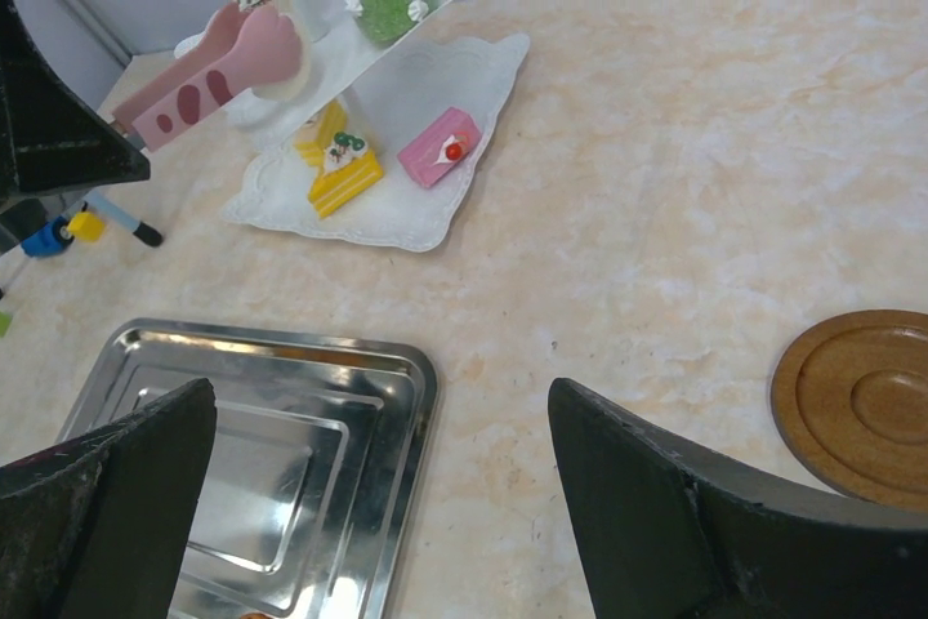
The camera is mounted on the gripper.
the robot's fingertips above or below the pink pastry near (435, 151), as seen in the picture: Below
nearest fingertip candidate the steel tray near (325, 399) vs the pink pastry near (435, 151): The steel tray
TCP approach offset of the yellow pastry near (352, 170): 33.6 centimeters
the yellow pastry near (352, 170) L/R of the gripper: Left
